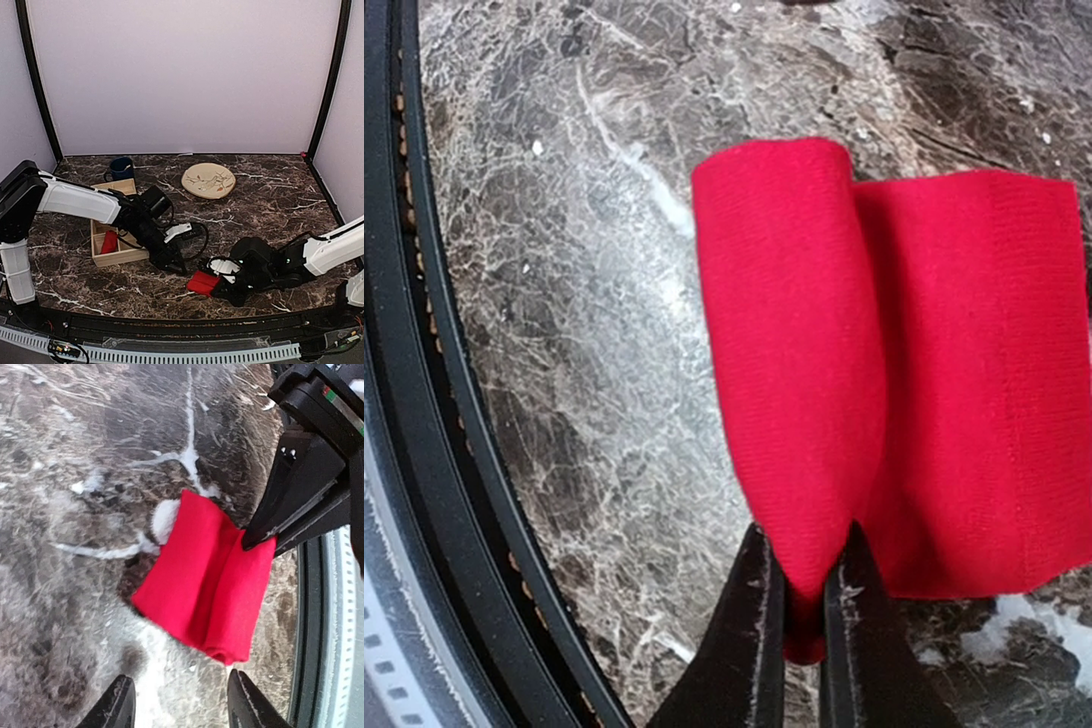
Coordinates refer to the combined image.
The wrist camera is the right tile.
Determine if the sock @ (904,379) is positioned left of the end effector.
=> nope
